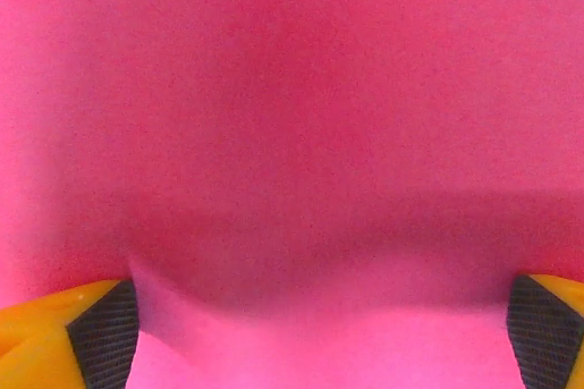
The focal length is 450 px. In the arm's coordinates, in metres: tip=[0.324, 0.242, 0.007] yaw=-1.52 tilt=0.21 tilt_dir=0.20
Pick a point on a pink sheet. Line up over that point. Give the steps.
Pink sheet: at (316, 96)
Where the gripper would land: (322, 300)
Error right in the picture ≈ 0.000 m
Error up in the picture ≈ 0.043 m
Picture right, in the arm's axes = (cos(yaw), sin(yaw)) = (cos(-1.52), sin(-1.52)) = (0.051, -0.999)
Picture up, in the arm's axes = (-sin(yaw), cos(yaw)) = (0.999, 0.051)
Move = error right × picture right + error up × picture up = 0.000 × (0.051, -0.999) + 0.043 × (0.999, 0.051) = (0.043, 0.002) m
Goal = tip + move = (0.324, 0.242) + (0.043, 0.002) = (0.367, 0.244) m
Length of the move = √(0.043² + 0.002²) = 0.043 m
Lined up to begin with (within 0.02 m)? 0.043 ≥ 0.02, so no
